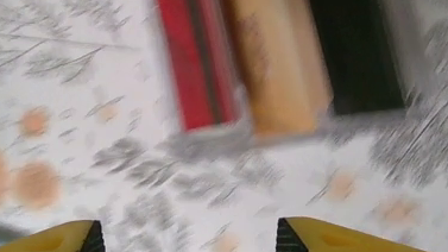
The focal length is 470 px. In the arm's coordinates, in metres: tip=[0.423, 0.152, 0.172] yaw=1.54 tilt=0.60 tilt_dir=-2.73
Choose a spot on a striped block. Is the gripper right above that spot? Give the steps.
Striped block: pixel (199, 37)
Going straight down, the gripper lands at: (273, 157)
Gap right in the image ~ -0.028 m
Gap up in the image ~ 0.059 m
Image right, in the arm's axes = (cos(yaw), sin(yaw)) = (cos(1.54), sin(1.54)) = (0.031, 1.000)
Image up, in the arm's axes = (-sin(yaw), cos(yaw)) = (-1.000, 0.031)
Move = gap right * image right + gap up * image up = -0.028 * (0.031, 1.000) + 0.059 * (-1.000, 0.031) = (-0.060, -0.026) m
New position = tip + move = (0.423, 0.152) + (-0.060, -0.026) = (0.363, 0.126) m
Distance to move = sqrt((-0.060)**2 + (-0.026)**2) = 0.065 m
Lined up (within 0.02 m)? 0.065 >= 0.02, so no
